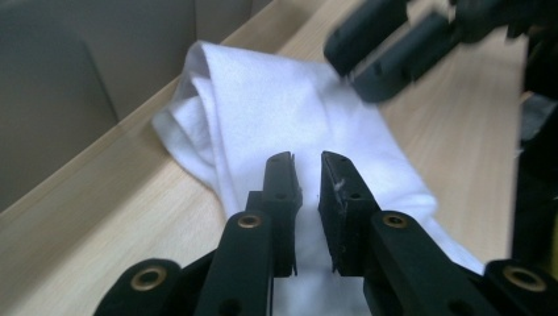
| the spot at (x=456, y=80) camera range | 8.3 inches |
| the spot at (x=196, y=219) behind the spot at (x=34, y=96) (depth) | 1.2 inches |
| depth at the spot at (x=536, y=137) | 13.1 inches |
| Euclidean distance the spot at (x=456, y=80) to the spot at (x=196, y=219) | 8.1 inches |
| estimated depth of the spot at (x=130, y=107) | 5.5 inches |
| depth to the spot at (x=74, y=178) | 4.8 inches |
| direct distance the spot at (x=74, y=178)–the spot at (x=536, y=137) | 17.5 inches |
| distance from camera to the spot at (x=425, y=50) | 4.1 inches |
